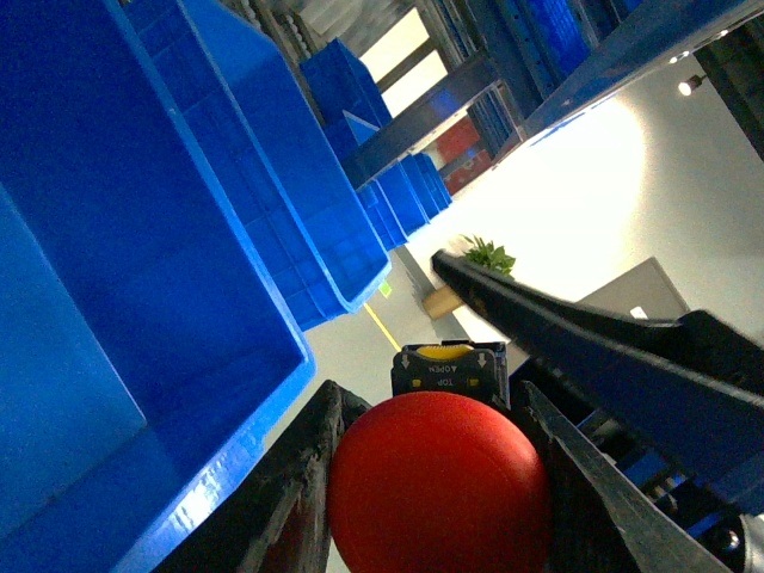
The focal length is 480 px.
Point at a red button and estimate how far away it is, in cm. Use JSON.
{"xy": [436, 490], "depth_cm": 7.4}
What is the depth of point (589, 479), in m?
0.070
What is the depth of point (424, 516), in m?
0.074
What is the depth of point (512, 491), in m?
0.074
